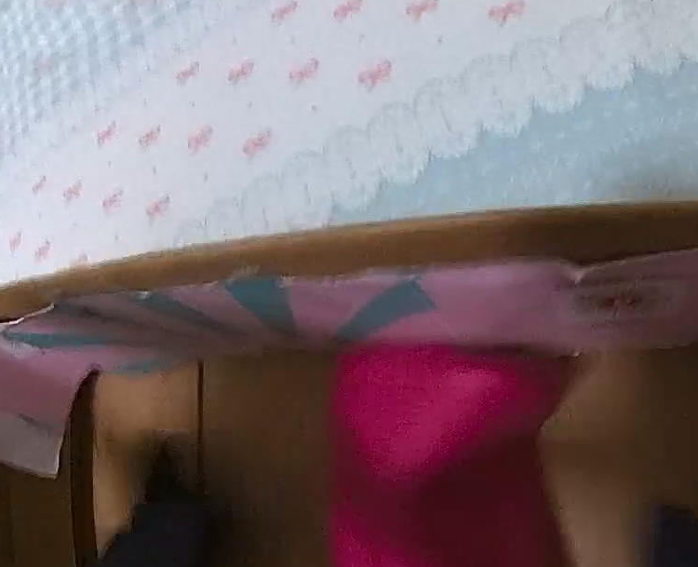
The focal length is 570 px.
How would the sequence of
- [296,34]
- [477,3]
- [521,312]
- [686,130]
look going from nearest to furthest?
[521,312]
[686,130]
[477,3]
[296,34]

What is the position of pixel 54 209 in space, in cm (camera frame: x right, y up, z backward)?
(-18.6, 5.0, -32.6)

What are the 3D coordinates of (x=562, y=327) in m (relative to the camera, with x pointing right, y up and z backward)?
(0.054, -0.011, -0.138)

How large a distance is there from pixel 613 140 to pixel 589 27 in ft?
0.179

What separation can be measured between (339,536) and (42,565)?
6.55 inches

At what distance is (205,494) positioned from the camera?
218 mm

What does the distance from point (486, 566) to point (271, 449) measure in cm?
10.0

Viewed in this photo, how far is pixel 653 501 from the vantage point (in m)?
0.149

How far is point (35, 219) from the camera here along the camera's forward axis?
334mm

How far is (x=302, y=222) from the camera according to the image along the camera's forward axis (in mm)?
236

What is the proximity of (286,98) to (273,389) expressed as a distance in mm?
134

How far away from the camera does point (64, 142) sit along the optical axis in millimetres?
335

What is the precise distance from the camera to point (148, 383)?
0.241m

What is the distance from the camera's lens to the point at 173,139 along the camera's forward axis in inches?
11.28

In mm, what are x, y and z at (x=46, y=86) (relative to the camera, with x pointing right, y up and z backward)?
(-223, 148, -360)

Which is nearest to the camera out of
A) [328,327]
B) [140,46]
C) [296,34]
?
[328,327]

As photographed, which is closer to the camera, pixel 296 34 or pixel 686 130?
pixel 686 130

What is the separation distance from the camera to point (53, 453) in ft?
0.780

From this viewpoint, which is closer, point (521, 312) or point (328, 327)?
point (521, 312)

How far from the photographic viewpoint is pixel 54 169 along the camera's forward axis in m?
0.334

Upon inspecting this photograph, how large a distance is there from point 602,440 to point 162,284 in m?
0.135

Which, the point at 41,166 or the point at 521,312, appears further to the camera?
the point at 41,166

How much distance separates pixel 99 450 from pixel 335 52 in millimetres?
217
